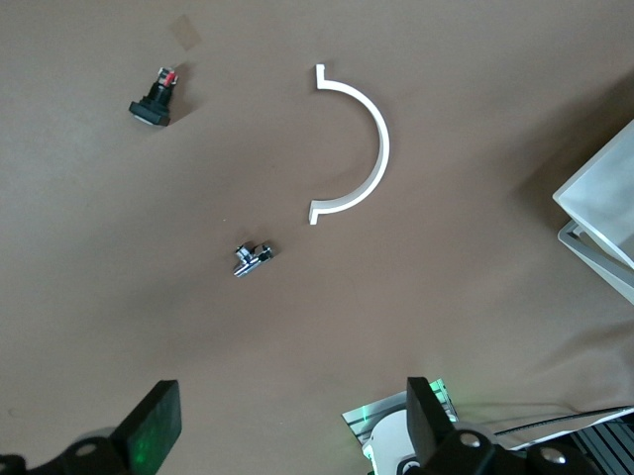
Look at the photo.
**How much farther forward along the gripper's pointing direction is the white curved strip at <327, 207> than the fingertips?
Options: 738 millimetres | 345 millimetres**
345 millimetres

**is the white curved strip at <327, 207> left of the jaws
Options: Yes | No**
No

